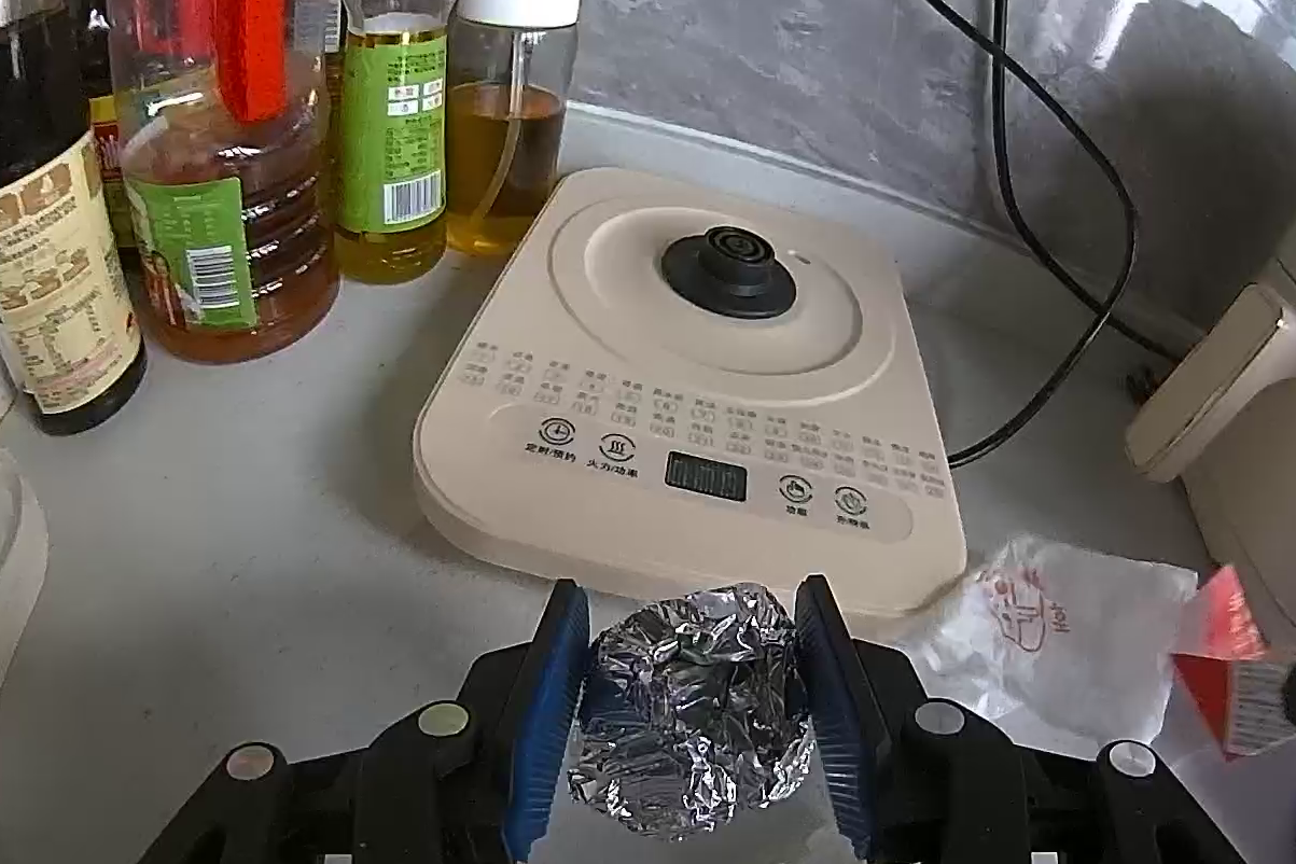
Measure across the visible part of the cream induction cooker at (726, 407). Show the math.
Real size ≈ 16.6 cm
Opposite edges: (461, 342), (945, 461)
Apparent size = sqrt((945 - 461)^2 + (461 - 342)^2) = 498 px
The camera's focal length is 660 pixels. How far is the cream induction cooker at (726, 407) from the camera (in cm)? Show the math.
Distance = focal length * real size / apparent size = 660 * 16.6 / 498 = 22.0 cm
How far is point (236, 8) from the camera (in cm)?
12.4
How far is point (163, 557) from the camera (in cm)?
14.9
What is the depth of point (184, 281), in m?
0.17
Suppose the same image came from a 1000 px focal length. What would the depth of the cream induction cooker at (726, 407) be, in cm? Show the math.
Distance = focal length * real size / apparent size = 1000 * 16.6 / 498 = 33.3 cm
